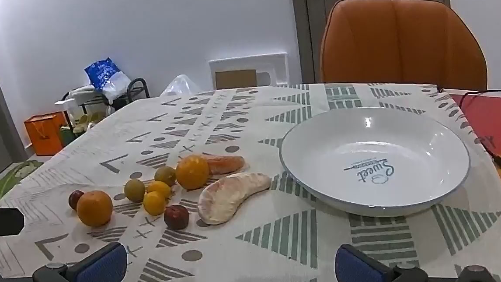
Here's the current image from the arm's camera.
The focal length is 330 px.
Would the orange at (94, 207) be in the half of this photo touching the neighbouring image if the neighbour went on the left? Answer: yes
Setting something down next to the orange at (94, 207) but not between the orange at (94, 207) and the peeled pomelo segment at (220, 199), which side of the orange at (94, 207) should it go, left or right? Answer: left
